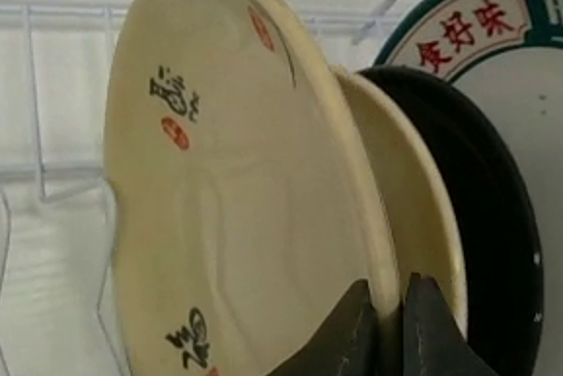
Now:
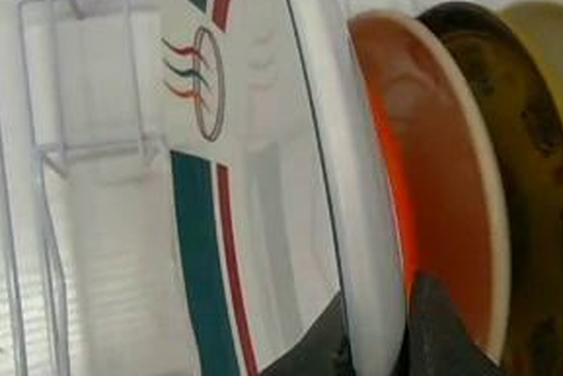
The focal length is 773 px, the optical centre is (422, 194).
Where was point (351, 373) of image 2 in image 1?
on the gripper
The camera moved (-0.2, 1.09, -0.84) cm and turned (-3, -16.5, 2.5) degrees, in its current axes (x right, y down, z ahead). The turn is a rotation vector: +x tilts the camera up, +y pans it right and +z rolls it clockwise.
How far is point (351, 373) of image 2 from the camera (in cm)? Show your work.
Match in image 1: it moves with the camera, so can't triangulate
Depth ≈ 10.4 cm
